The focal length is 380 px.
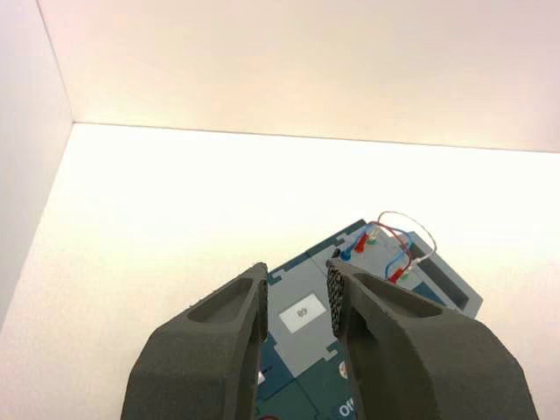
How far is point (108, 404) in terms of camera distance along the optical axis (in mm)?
410

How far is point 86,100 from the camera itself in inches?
24.68

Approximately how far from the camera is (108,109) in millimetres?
645

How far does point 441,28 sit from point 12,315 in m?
0.708

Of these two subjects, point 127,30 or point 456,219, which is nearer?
point 127,30

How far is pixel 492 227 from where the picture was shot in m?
0.651

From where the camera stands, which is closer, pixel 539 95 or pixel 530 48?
pixel 530 48

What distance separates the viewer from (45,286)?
0.479 m

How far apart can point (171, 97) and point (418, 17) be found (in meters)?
0.405

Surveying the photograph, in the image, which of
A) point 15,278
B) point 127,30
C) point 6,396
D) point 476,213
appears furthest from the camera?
point 476,213

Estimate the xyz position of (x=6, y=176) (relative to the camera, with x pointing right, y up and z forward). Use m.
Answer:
(-0.331, 0.041, 0.449)

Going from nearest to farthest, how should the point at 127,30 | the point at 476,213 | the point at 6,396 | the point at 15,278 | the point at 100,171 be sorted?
the point at 6,396, the point at 15,278, the point at 127,30, the point at 100,171, the point at 476,213

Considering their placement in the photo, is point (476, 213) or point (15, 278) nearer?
point (15, 278)

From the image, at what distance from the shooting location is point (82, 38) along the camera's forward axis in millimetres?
548

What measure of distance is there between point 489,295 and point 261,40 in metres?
0.513

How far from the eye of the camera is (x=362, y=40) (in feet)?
1.905

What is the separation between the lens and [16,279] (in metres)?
0.473

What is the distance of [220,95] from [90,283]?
358 mm

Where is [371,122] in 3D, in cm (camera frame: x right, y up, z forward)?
(16.8, 16.2, 70.3)

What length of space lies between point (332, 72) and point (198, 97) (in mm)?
226

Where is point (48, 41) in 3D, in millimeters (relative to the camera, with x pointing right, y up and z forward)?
(-338, 246, 544)

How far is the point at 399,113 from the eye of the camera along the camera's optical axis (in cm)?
69.3

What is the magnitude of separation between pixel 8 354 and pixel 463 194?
722mm
